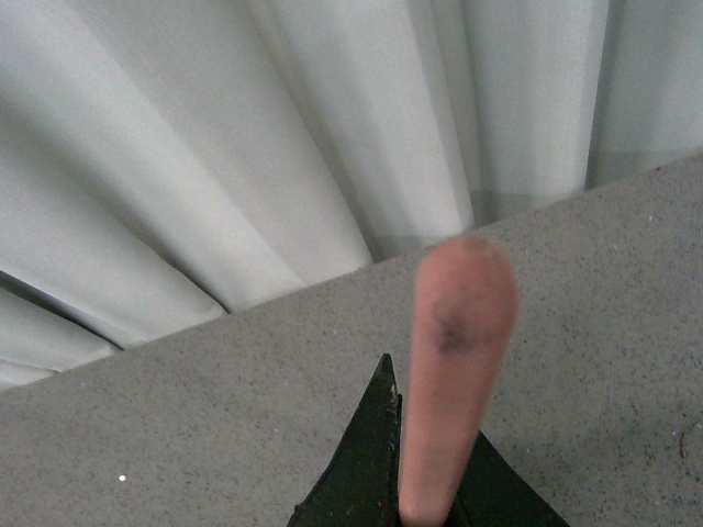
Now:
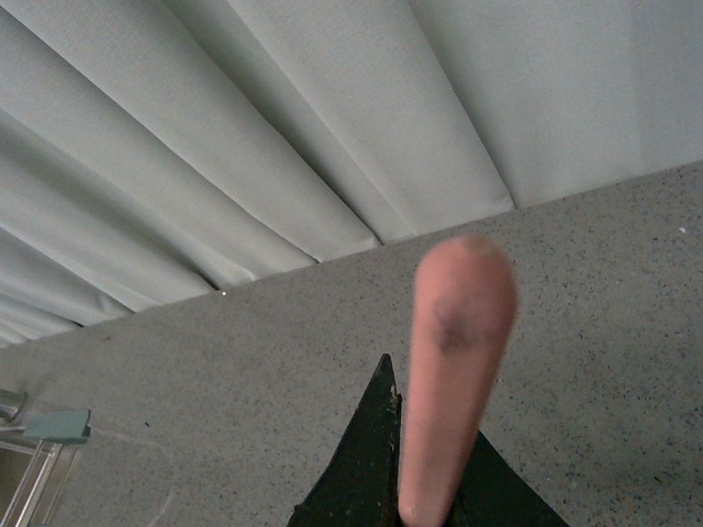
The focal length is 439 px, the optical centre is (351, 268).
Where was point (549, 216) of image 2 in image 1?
[243, 323]
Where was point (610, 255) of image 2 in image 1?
[279, 355]
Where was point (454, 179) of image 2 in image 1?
[156, 302]
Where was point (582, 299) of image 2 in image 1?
[259, 394]
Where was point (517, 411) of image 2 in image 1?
[209, 498]
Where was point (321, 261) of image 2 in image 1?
[57, 372]
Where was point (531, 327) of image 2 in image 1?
[223, 422]
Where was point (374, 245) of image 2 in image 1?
[107, 353]
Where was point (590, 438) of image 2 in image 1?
[254, 512]
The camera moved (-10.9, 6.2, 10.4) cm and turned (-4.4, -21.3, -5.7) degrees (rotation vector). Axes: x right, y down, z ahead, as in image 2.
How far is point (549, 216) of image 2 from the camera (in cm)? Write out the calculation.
In image 1: (243, 323)
Lens distortion: small
Corrected for the turn = (243, 323) rotated by (4.4, 21.3, 5.7) degrees = (405, 285)
Shift in x = 405 - 549 = -144 px
Pixels from centre = 405 - 351 = 54 px
Depth = (focal length × move right - pixels from centre × move ahead) / shift = (439 × (-10.9) - 54 × 10.4) / (-144) = (-4785.1 - 561.6) / (-144) = -5346.7 / (-144) = 37.1 cm
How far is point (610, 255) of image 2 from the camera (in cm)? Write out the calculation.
In image 1: (279, 355)
Lens distortion: small
Corrected for the turn = (279, 355) rotated by (4.4, 21.3, 5.7) degrees = (437, 321)
Shift in x = 437 - 610 = -173 px
Pixels from centre = 437 - 351 = 86 px
Depth = (focal length × move right - pixels from centre × move ahead) / shift = (439 × (-10.9) - 86 × 10.4) / (-173) = (-4785.1 - 894.4) / (-173) = -5679.5 / (-173) = 32.8 cm
